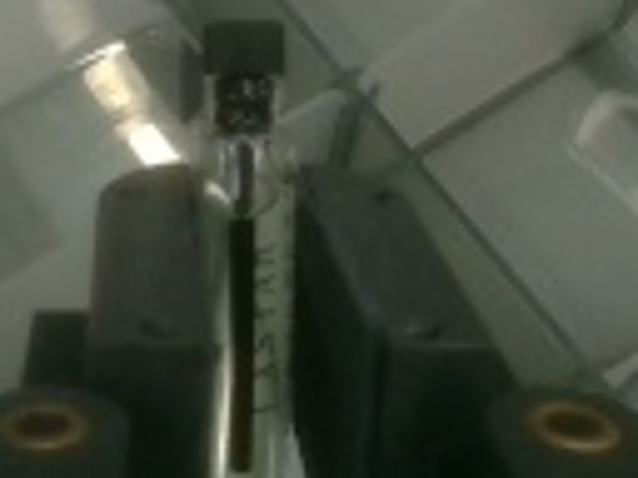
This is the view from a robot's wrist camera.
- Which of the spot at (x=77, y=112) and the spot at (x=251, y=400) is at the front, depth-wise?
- The spot at (x=251, y=400)
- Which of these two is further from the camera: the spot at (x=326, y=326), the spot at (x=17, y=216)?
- The spot at (x=17, y=216)
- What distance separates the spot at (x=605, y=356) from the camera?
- 0.179 metres
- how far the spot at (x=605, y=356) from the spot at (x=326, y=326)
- 0.103 metres
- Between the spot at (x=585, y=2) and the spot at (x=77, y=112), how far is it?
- 0.085 metres
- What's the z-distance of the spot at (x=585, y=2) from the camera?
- 0.180 metres
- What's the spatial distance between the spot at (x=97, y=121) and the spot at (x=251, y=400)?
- 0.103 metres
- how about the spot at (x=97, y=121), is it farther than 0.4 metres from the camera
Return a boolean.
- False
